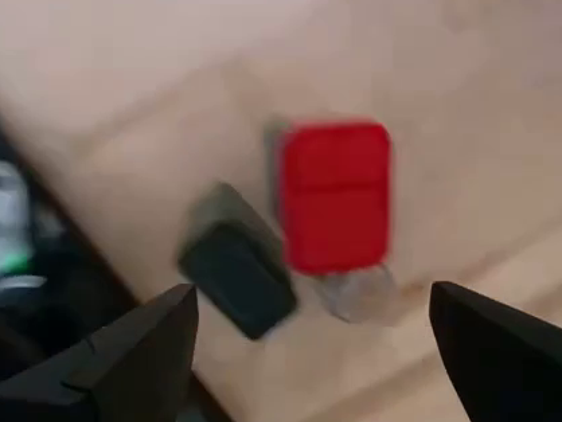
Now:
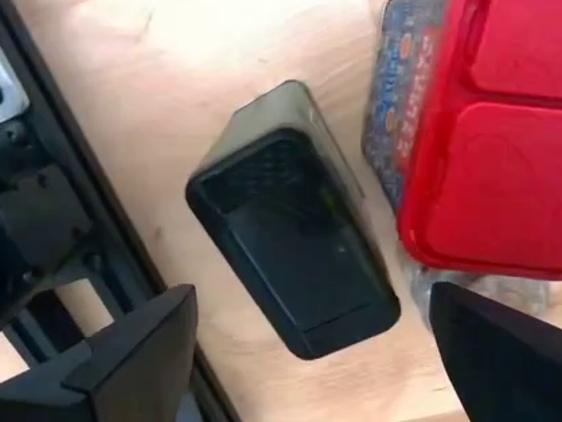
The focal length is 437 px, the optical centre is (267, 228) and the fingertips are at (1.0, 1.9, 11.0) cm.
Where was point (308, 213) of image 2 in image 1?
[240, 260]
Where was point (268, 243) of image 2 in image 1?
[225, 280]
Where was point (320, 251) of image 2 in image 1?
[250, 275]
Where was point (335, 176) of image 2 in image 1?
[248, 235]
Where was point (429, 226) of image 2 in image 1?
[302, 253]
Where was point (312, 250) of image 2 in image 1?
[245, 276]
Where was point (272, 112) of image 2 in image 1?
[211, 211]
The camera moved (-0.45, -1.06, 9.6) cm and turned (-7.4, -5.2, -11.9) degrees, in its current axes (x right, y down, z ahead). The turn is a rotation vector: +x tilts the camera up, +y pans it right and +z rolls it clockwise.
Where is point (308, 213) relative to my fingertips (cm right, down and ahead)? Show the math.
In image 1: (240, 260)
Lens distortion: small
Without the rotation = (240, 260) rotated by (7.4, 5.2, 11.9) degrees = (279, 202)
Disparity in x = 279 - 308 = -29 px
Pixels from centre = 279 - 267 = 12 px
Depth = (focal length · move right - pixels from centre · move ahead) / disparity = (437 · (-0.45) - 12 · 9.6) / (-29) = (-196.65 - 115.2) / (-29) = -311.85 / (-29) = 10.8 cm
Right of the camera = (x - centre x) · depth / focal length = (308 - 267) · 10.8 / 437 = 1.0 cm
Down from the camera = (y - centre y) · depth / focal length = (213 - 228) · 10.8 / 437 = -0.4 cm
From the fingertips = (right, down, depth) - fingertips = (1.0, -0.4, 10.8) - (1.0, 1.9, 11.0) = (0.0, -2.3, -0.2) cm
Between the fingers? no
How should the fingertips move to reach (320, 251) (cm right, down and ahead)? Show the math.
In image 1: (250, 275)
Lens distortion: small
Without the rotation = (250, 275) rotated by (7.4, 5.2, 11.9) degrees = (286, 218)
Disparity in x = 286 - 320 = -34 px
Pixels from centre = 286 - 267 = 19 px
Depth = (focal length · move right - pixels from centre · move ahead) / disparity = (437 · (-0.45) - 19 · 9.6) / (-34) = (-196.65 - 182.4) / (-34) = -379.05 / (-34) = 11.1 cm
Right of the camera = (x - centre x) · depth / focal length = (320 - 267) · 11.1 / 437 = 1.3 cm
Down from the camera = (y - centre y) · depth / focal length = (251 - 228) · 11.1 / 437 = 0.6 cm
From the fingertips = (right, down, depth) - fingertips = (1.3, 0.6, 11.1) - (1.0, 1.9, 11.0) = (0.3, -1.3, 0.1) cm
Between the fingers? maybe
